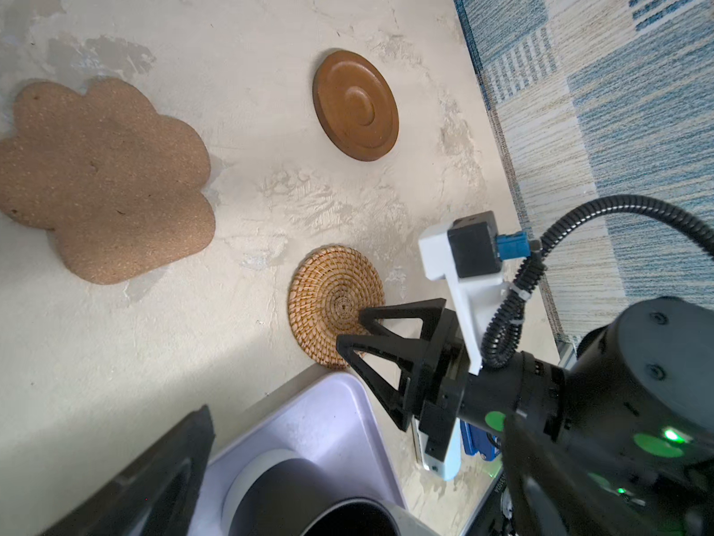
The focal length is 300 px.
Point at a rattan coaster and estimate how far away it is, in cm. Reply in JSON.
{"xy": [338, 285], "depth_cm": 28.7}
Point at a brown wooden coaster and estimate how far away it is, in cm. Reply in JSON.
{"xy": [352, 97], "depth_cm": 32.3}
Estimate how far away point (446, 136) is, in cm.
42.8
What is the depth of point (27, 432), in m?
0.17
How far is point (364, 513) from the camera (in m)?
0.18
